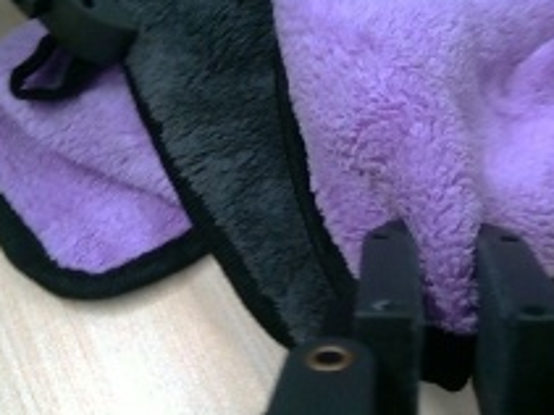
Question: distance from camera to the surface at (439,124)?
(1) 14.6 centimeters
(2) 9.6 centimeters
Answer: 2

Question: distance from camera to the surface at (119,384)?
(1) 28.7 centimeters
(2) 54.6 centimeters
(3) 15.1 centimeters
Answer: 3

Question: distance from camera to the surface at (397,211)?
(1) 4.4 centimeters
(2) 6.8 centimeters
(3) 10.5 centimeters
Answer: 3

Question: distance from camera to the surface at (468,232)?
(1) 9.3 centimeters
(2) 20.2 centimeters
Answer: 1

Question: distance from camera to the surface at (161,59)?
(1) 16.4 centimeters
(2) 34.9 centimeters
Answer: 1

